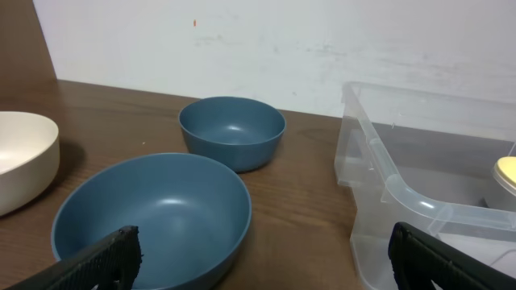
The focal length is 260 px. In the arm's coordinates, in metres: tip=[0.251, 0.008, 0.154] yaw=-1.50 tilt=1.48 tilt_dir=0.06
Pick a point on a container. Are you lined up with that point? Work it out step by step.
Container: at (425, 141)
Spot straight below the gripper: below the picture
Error right in the picture ≈ 0.280 m
Error up in the picture ≈ 0.301 m
Picture right, in the arm's axes = (cos(yaw), sin(yaw)) = (cos(-1.50), sin(-1.50)) = (0.071, -0.997)
Picture up, in the arm's axes = (-sin(yaw), cos(yaw)) = (0.997, 0.071)
Move = error right · picture right + error up · picture up = 0.280 · (0.071, -0.997) + 0.301 · (0.997, 0.071) = (0.320, -0.258) m
Goal = tip + move = (0.251, 0.008) + (0.320, -0.258) = (0.571, -0.250) m
Distance to move = √(0.320² + (-0.258)²) = 0.411 m
Lined up (within 0.02 m)? 0.411 ≥ 0.02, so no
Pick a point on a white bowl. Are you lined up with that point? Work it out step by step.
White bowl: at (29, 131)
Spot straight below the gripper: below the picture
Error right in the picture ≈ -0.296 m
Error up in the picture ≈ 0.240 m
Picture right, in the arm's axes = (cos(yaw), sin(yaw)) = (cos(-1.50), sin(-1.50)) = (0.071, -0.997)
Picture up, in the arm's axes = (-sin(yaw), cos(yaw)) = (0.997, 0.071)
Move = error right · picture right + error up · picture up = -0.296 · (0.071, -0.997) + 0.240 · (0.997, 0.071) = (0.218, 0.312) m
Goal = tip + move = (0.251, 0.008) + (0.218, 0.312) = (0.469, 0.320) m
Distance to move = √(0.218² + 0.312²) = 0.381 m
Lined up (within 0.02 m)? 0.381 ≥ 0.02, so no
